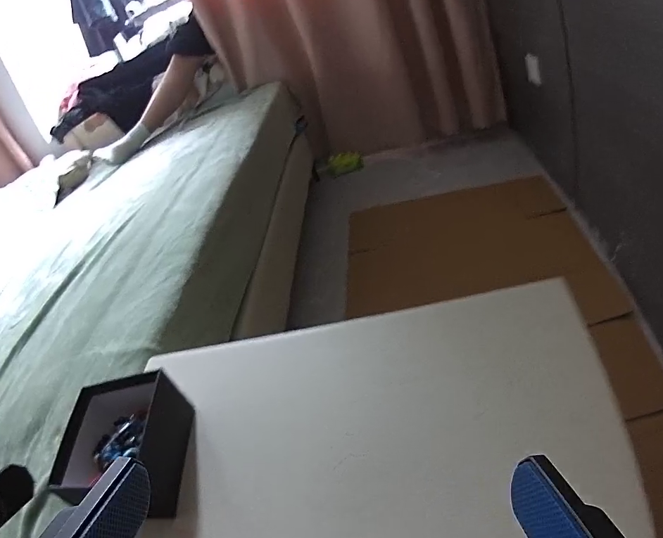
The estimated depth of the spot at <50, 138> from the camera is 1.8 meters.
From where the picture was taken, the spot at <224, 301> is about 0.7 meters away.
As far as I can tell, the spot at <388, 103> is 1.6 meters from the camera.
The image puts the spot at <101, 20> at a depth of 1.7 meters.
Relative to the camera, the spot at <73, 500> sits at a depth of 0.3 meters.
